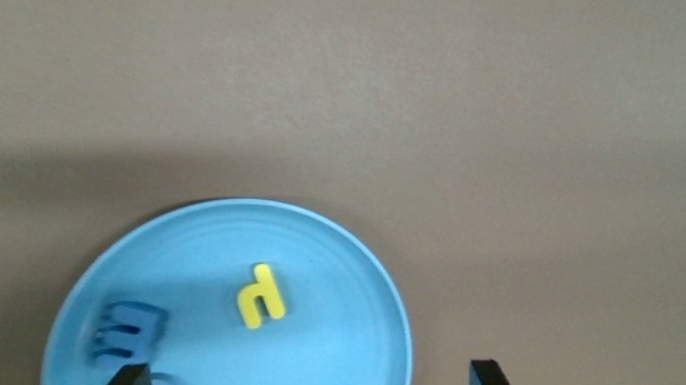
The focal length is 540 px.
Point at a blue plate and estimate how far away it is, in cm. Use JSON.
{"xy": [172, 296], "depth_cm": 30.0}
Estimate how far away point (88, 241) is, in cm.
29.0
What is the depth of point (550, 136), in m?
0.349
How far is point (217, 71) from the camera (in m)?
0.298
